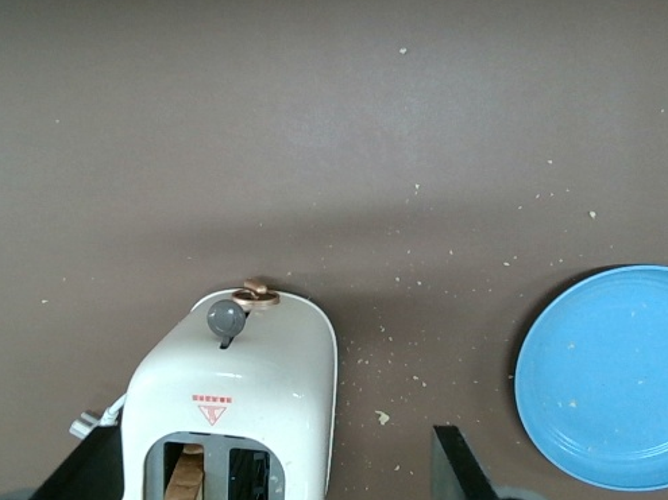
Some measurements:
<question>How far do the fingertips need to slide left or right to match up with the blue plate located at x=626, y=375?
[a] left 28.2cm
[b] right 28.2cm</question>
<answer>b</answer>
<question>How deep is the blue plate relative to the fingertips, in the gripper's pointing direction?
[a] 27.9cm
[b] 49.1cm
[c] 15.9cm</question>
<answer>a</answer>
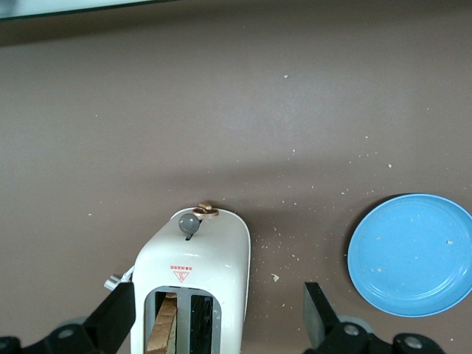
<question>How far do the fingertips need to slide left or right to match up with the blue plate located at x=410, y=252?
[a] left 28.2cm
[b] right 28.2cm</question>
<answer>b</answer>
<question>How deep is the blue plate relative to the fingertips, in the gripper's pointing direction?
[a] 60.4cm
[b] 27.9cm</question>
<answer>b</answer>
